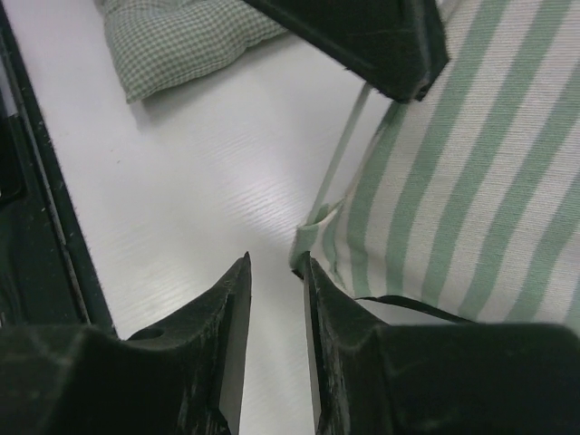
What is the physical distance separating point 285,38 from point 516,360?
0.463 meters

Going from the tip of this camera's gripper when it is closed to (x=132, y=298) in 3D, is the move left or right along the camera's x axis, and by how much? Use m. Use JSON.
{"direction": "left", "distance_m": 0.138}

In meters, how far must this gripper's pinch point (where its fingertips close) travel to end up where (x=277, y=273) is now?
0.176

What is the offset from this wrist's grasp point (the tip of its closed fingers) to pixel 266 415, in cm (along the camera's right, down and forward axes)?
(-1.4, 13.5, 13.0)

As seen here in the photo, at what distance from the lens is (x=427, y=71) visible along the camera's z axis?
97 millimetres

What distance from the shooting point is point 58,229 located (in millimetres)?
347

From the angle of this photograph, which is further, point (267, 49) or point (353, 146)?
point (267, 49)

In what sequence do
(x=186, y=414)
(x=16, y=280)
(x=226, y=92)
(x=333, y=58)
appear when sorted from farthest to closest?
(x=226, y=92)
(x=16, y=280)
(x=333, y=58)
(x=186, y=414)

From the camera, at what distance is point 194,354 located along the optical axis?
0.206 feet

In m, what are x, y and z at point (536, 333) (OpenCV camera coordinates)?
(0.024, 0.011, 0.034)

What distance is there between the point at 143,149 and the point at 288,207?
0.171m

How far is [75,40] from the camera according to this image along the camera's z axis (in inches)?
17.54

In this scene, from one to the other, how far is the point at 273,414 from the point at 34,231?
0.934 feet

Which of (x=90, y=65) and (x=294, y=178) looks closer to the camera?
(x=294, y=178)

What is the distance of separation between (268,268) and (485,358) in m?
0.296

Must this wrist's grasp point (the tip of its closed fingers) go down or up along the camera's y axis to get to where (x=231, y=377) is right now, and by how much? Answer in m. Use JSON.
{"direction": "down", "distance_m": 0.024}

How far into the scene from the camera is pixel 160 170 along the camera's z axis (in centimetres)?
36.8

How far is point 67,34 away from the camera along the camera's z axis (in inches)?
17.72

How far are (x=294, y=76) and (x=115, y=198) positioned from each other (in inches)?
9.30

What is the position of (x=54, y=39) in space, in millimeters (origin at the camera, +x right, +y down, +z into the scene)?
(-303, -230, 449)

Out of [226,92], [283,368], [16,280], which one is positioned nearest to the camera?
[283,368]

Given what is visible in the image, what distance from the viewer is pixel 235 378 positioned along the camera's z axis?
10.4cm

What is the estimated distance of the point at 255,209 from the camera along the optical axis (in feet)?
1.137

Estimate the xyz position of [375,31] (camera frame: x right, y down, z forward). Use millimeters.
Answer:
(22, -50, 94)

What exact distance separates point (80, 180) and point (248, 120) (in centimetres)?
18.7

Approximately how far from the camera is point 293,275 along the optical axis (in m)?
0.321
